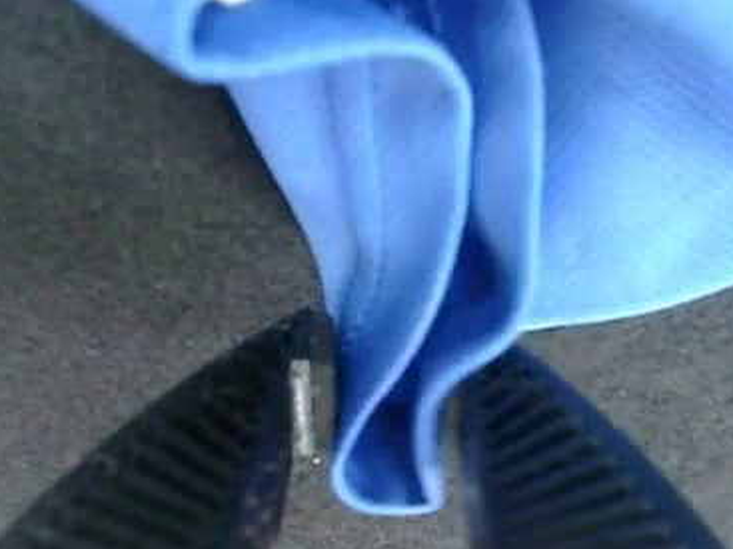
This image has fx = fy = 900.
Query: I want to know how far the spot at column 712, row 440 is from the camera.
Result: The camera is 0.165 m from the spot at column 712, row 440.
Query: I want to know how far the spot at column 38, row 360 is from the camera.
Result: The camera is 0.168 m from the spot at column 38, row 360.
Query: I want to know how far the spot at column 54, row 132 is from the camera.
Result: The camera is 0.135 m from the spot at column 54, row 132.
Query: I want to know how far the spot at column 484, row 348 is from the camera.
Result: The camera is 0.120 m from the spot at column 484, row 348.
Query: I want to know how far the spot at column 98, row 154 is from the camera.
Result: The camera is 0.137 m from the spot at column 98, row 154.
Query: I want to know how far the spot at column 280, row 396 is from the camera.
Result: The camera is 0.115 m from the spot at column 280, row 396.
